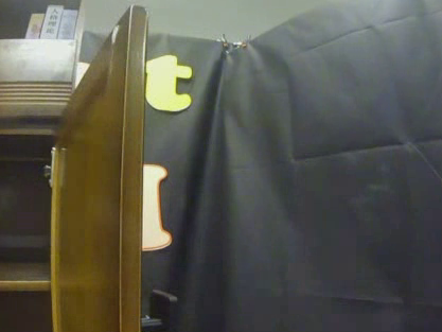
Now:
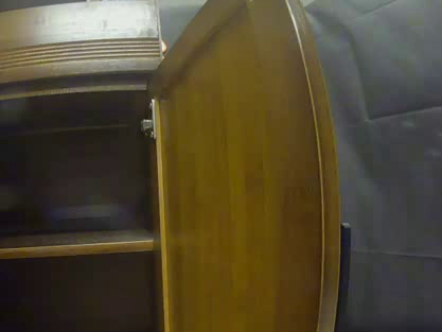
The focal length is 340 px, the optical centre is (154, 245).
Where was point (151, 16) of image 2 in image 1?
[69, 58]
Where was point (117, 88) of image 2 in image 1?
[26, 132]
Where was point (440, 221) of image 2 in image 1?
[354, 263]
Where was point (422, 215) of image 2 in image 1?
[336, 257]
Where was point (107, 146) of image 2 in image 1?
[26, 179]
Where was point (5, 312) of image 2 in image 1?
out of view
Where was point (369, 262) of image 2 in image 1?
[281, 299]
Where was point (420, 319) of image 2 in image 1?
out of view
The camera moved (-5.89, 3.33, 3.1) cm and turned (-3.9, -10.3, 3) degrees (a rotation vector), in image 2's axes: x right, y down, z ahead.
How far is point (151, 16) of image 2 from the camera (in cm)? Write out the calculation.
In image 1: (69, 58)
Lens distortion: too large to triangulate
Estimated depth ≈ 37.5 cm
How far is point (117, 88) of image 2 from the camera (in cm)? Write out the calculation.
In image 1: (26, 132)
Lens distortion: too large to triangulate
Estimated depth ≈ 38.0 cm
